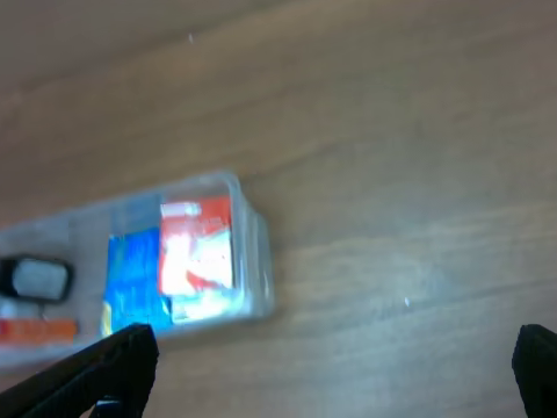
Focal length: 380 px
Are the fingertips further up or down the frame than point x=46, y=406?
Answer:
up
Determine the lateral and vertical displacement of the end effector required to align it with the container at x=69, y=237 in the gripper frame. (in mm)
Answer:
left 293 and down 133
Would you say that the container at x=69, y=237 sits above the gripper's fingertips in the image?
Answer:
yes
